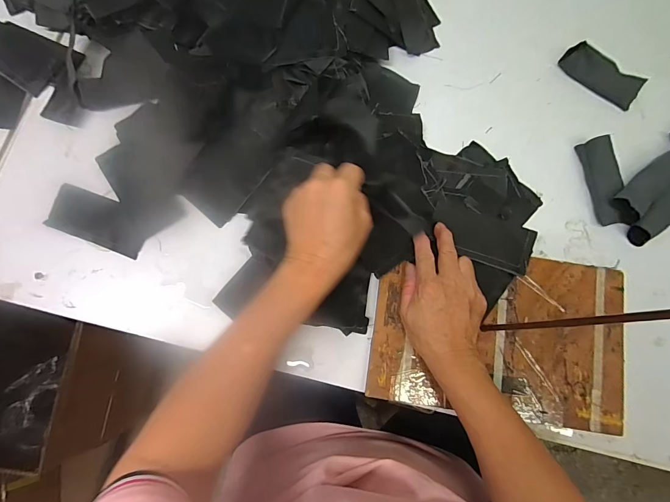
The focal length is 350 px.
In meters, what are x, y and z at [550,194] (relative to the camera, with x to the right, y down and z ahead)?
(0.264, -0.069, 0.435)

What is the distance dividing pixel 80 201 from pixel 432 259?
0.407 meters

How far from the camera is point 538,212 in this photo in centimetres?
43.2

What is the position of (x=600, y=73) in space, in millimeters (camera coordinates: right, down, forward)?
(340, -227, 457)

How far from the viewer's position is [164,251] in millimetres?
411

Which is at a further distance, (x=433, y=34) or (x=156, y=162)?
(x=433, y=34)

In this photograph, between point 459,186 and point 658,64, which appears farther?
point 658,64

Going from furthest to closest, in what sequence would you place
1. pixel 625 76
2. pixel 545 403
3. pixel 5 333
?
pixel 5 333 > pixel 625 76 > pixel 545 403

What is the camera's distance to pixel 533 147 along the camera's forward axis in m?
0.450

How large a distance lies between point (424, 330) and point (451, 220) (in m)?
0.137

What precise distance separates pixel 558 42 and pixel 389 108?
0.244 metres

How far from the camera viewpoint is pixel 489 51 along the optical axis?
0.473 m

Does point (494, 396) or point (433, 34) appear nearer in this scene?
point (494, 396)

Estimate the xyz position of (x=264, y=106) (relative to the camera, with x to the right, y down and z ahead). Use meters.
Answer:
(-0.085, -0.174, 0.432)

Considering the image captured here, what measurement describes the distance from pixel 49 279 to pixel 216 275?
188mm

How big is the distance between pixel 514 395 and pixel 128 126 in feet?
1.784

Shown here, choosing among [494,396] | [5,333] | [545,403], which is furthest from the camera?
[5,333]

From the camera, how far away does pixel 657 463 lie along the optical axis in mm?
371

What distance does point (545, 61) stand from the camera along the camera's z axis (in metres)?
0.465

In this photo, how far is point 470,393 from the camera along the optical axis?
32.9cm

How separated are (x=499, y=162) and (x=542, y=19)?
0.219m

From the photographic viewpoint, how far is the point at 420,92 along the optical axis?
0.461 m

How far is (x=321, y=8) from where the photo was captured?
16.64 inches
